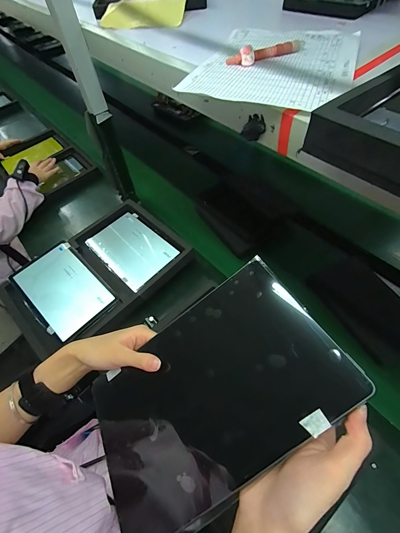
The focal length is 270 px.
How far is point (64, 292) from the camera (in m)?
0.664
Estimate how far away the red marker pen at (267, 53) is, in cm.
39.7
